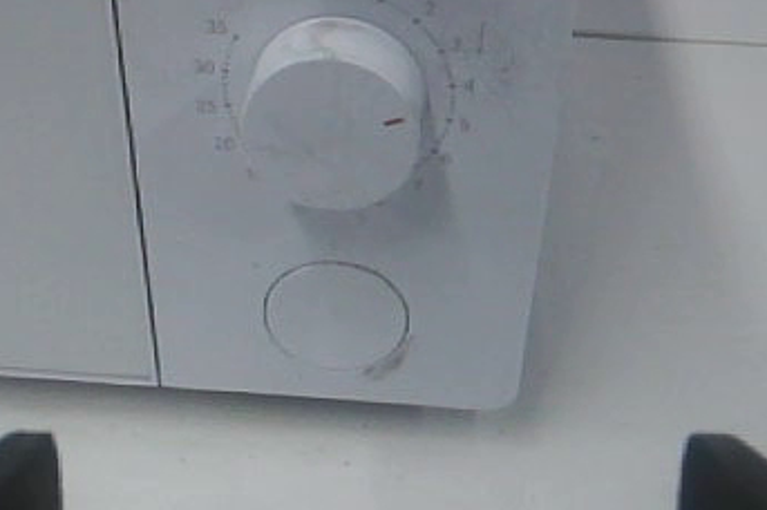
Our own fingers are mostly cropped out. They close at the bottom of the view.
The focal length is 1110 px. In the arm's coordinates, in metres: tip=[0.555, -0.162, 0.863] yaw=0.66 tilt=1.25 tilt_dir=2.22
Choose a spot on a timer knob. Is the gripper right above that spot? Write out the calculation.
Timer knob: at (334, 112)
Where the gripper would land: below the picture
Gap right in the picture ~ -0.006 m
Gap up in the picture ~ 0.111 m
Picture right, in the arm's axes = (cos(yaw), sin(yaw)) = (cos(0.66), sin(0.66)) = (0.790, 0.613)
Picture up, in the arm's axes = (-sin(yaw), cos(yaw)) = (-0.613, 0.790)
Move = gap right * picture right + gap up * picture up = -0.006 * (0.790, 0.613) + 0.111 * (-0.613, 0.790) = (-0.073, 0.084) m
Target = tip + move = (0.555, -0.162) + (-0.073, 0.084) = (0.482, -0.078) m
Length of the move = sqrt((-0.073)**2 + 0.084**2) = 0.111 m
Lined up (within 0.02 m)? 0.111 >= 0.02, so no
